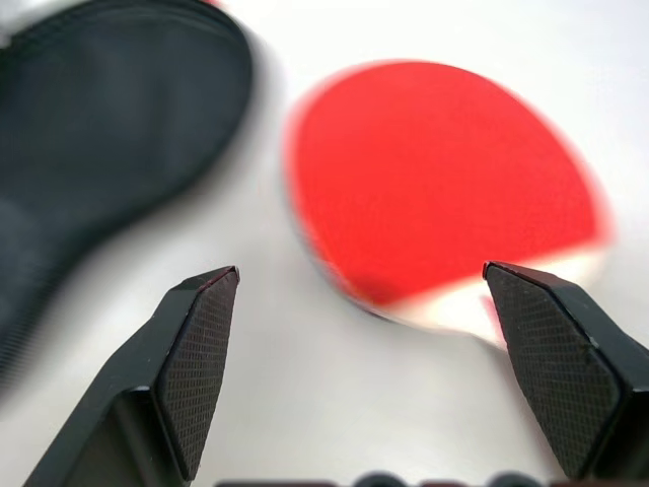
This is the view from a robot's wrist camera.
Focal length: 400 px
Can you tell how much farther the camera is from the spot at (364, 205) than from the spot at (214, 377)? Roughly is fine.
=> approx. 107 millimeters
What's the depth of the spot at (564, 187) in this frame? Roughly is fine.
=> approx. 199 millimeters
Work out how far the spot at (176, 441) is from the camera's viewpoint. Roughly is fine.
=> approx. 64 millimeters
